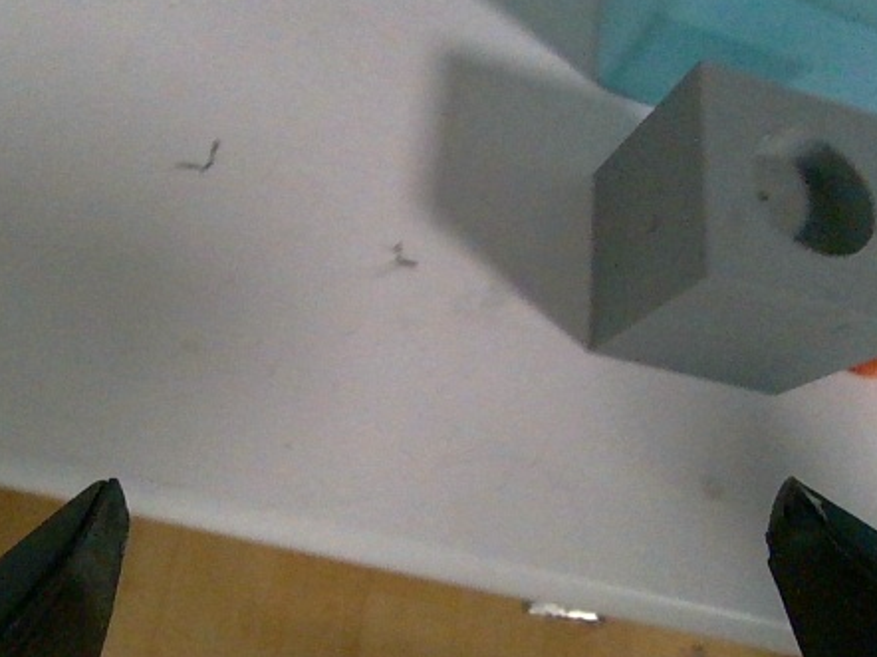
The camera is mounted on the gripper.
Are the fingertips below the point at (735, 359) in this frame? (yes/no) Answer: yes
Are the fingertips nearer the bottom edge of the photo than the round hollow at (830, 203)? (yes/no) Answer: yes
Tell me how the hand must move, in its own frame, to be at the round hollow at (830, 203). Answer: 16.6 centimeters to the right / 3.9 centimeters down / 19.8 centimeters forward
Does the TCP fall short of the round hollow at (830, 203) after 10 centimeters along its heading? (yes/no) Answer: yes
